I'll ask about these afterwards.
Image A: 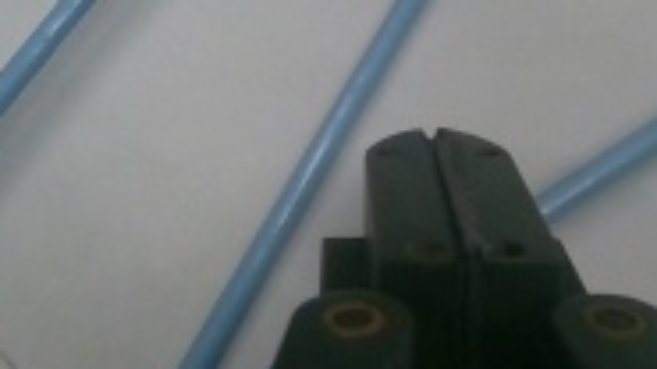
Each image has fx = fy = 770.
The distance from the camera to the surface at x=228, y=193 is 12.6 centimeters.
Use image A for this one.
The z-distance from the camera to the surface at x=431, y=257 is 7.5 centimeters.
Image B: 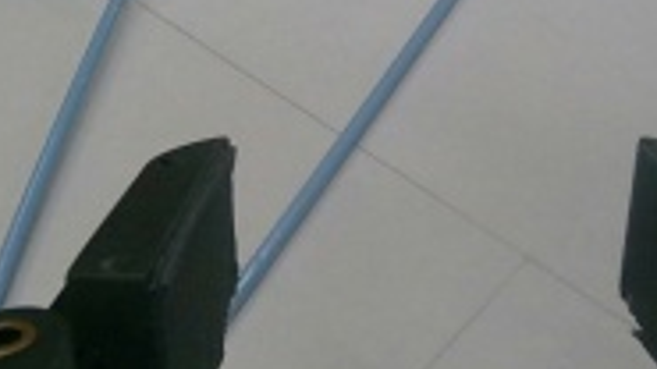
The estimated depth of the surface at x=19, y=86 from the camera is 24.1 centimeters.
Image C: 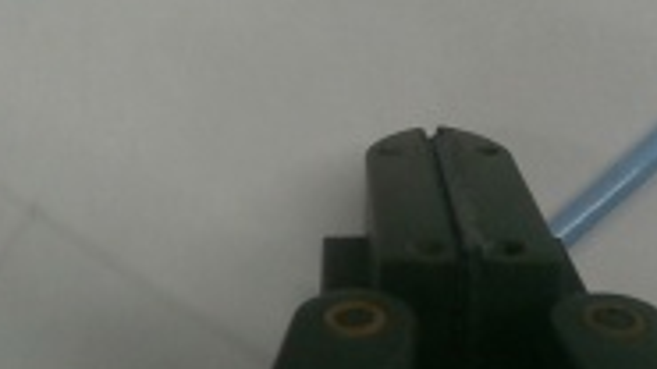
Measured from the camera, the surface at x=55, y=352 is 11.0 centimeters away.
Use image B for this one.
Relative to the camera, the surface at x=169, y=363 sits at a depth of 7.5 centimeters.
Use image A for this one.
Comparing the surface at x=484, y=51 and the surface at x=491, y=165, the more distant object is the surface at x=484, y=51.
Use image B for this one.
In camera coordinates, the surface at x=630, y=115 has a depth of 20.2 centimeters.
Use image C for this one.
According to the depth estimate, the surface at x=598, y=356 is 6.2 centimeters from the camera.
